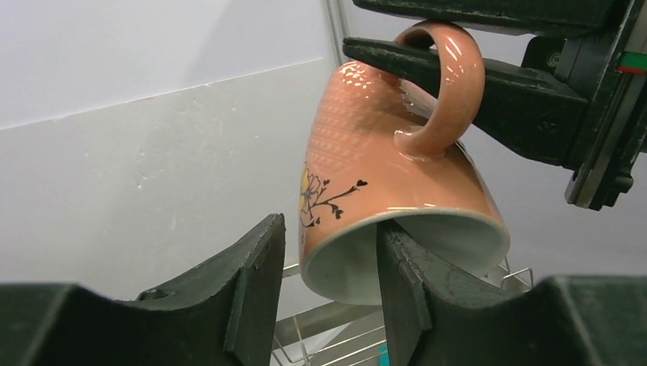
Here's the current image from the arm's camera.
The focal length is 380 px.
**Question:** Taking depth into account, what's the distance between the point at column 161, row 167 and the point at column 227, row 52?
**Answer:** Roughly 0.223 meters.

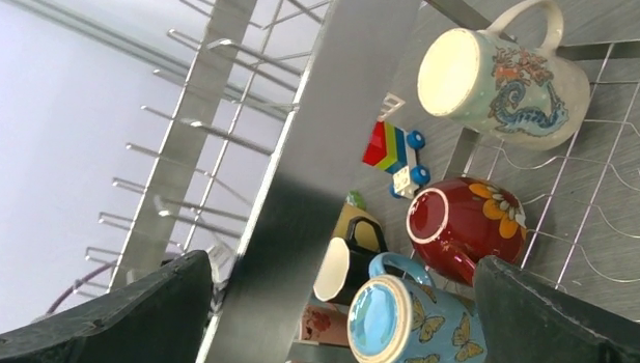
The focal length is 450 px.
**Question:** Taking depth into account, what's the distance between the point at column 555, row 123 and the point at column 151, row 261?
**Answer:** Roughly 0.371 meters.

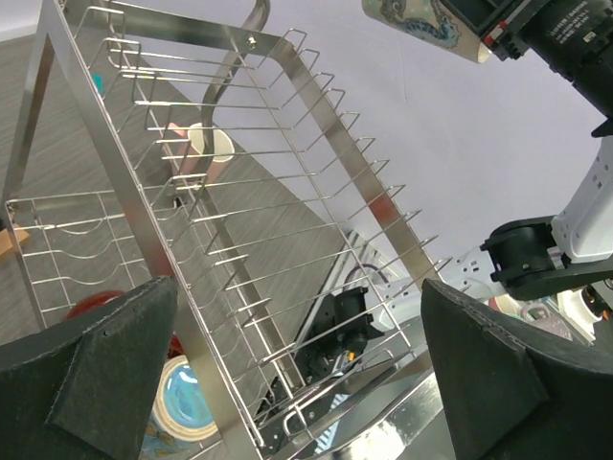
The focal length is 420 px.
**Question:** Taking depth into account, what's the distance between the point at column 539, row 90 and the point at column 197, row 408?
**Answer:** Roughly 0.686 meters.

